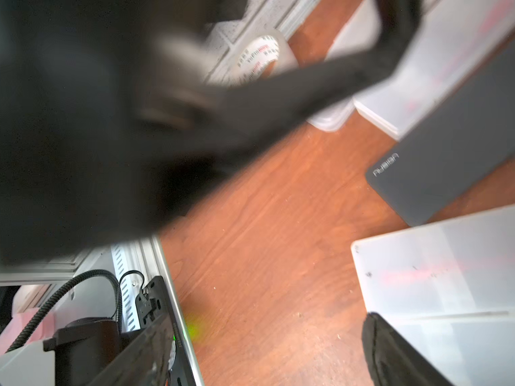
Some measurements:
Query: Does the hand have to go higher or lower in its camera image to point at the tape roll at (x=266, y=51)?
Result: up
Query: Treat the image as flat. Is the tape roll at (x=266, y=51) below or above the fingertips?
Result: above
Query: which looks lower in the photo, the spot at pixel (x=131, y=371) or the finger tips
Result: the spot at pixel (x=131, y=371)
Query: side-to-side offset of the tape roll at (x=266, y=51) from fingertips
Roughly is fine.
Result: left by 1 centimeter
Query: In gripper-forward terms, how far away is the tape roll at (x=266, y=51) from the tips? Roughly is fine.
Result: 34 centimeters
